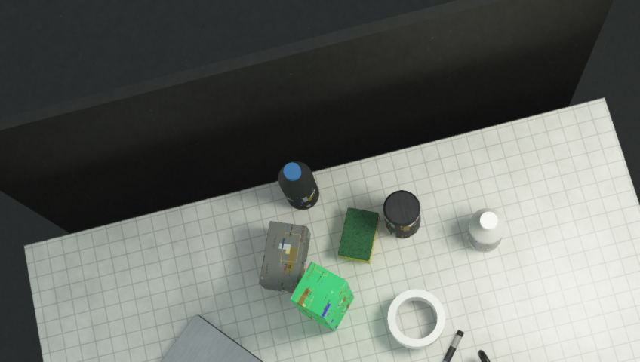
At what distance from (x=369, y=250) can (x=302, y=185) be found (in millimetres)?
182

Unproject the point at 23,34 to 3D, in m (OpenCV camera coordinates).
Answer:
(-0.816, -0.403, 2.939)

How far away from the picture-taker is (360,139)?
228.8 cm

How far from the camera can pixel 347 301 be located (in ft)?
6.32

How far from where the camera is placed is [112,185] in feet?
7.16

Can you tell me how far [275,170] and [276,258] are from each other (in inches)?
17.43

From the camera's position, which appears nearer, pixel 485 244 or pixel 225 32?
pixel 485 244

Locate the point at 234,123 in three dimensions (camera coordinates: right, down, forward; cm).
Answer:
(-16.0, -10.8, 199.7)

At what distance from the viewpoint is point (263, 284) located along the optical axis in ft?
6.39

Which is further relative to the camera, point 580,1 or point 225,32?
point 225,32

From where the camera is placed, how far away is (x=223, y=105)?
189.1cm

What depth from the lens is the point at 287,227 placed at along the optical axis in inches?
77.00

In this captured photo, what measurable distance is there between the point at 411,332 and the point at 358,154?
0.55m

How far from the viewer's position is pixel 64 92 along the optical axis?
2885 millimetres

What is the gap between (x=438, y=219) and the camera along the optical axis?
6.593 ft

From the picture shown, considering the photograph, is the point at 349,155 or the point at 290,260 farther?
the point at 349,155

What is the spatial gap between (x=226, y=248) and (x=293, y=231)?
15.7 centimetres
